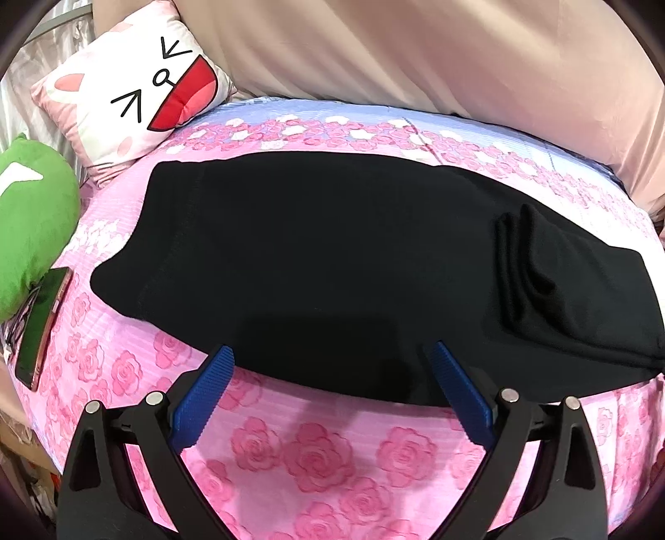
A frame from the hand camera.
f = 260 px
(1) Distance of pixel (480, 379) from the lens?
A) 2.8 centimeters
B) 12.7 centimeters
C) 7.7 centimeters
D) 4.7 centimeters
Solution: C
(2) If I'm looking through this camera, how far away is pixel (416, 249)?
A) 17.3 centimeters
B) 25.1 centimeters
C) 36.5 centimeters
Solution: A
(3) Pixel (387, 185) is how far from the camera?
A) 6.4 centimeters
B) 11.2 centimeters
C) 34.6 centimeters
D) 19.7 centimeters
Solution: D
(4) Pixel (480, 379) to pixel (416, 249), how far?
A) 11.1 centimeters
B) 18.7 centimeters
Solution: A
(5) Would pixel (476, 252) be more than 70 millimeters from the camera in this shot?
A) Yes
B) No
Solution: A
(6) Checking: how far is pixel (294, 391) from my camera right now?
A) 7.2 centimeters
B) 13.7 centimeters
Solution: B
